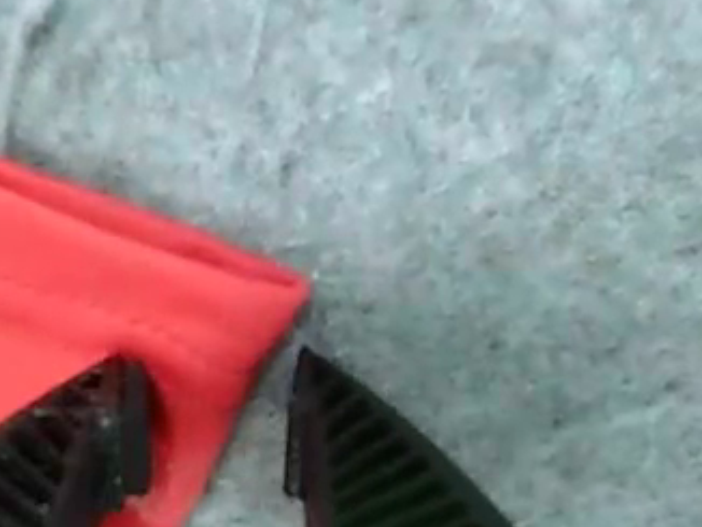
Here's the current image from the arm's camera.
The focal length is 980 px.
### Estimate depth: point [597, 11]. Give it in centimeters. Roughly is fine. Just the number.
11

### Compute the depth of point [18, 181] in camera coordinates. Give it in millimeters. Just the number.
118

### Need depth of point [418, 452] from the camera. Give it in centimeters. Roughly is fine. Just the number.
11

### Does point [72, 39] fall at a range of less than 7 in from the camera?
Yes.

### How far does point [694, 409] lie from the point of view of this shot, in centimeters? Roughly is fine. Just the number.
13

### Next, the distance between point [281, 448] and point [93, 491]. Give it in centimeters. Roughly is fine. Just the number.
3

